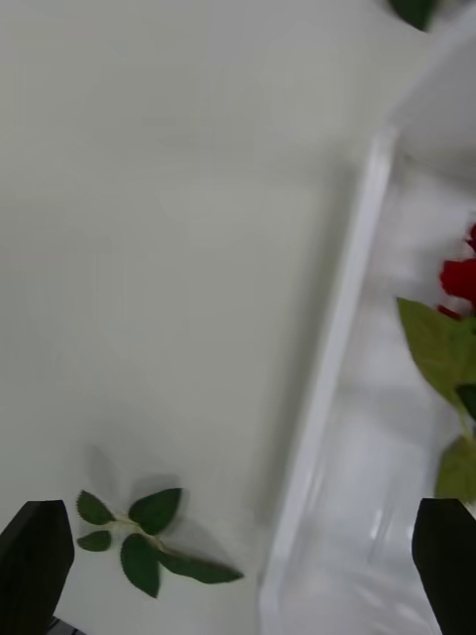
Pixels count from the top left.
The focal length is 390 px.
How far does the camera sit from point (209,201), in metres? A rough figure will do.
0.31
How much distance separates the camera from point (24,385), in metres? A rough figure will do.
0.37
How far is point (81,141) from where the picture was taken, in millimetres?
335
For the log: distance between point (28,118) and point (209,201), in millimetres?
195
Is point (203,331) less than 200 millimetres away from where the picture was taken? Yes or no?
No.
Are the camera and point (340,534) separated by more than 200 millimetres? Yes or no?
Yes.
